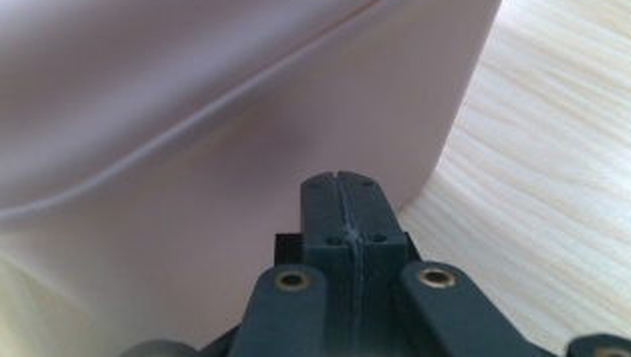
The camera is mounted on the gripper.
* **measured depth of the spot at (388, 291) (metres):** 0.080
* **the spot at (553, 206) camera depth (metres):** 0.203
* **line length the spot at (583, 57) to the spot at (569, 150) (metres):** 0.074
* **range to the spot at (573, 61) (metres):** 0.258
